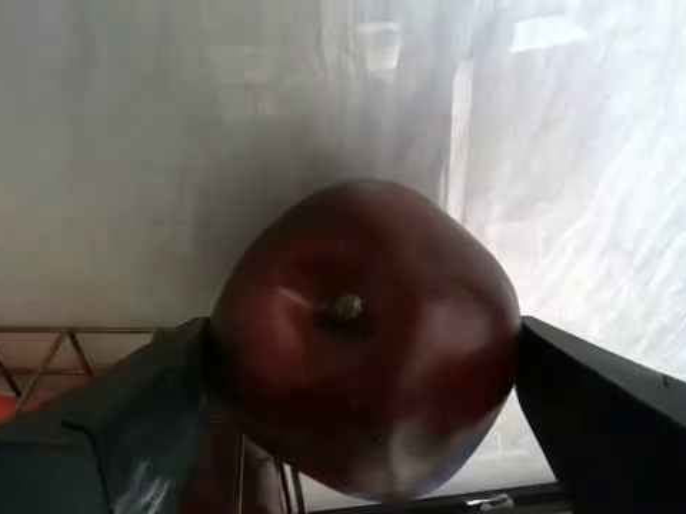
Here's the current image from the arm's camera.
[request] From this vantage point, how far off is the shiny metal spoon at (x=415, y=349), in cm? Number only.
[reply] Not visible
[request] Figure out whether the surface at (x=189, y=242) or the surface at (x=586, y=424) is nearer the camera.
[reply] surface at (x=586, y=424)
